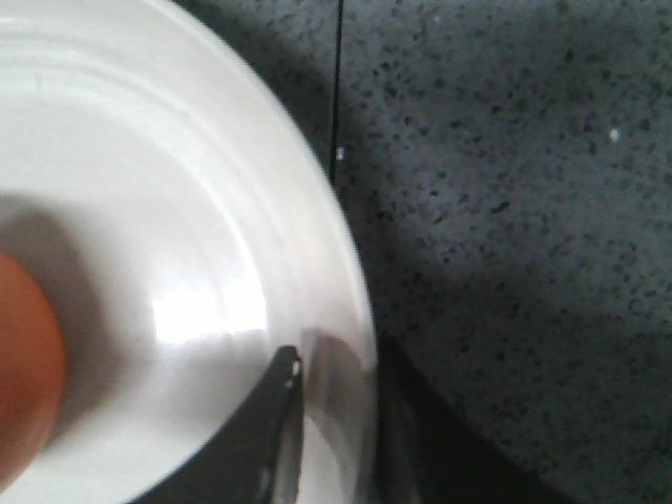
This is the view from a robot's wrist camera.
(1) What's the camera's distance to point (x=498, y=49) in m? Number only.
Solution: 0.127
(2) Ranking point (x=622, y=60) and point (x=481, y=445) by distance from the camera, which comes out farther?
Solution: point (x=622, y=60)
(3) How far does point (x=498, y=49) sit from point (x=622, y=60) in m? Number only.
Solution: 0.029
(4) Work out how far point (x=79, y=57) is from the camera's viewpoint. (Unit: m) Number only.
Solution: 0.125
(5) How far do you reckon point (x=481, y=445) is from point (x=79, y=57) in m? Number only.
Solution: 0.121
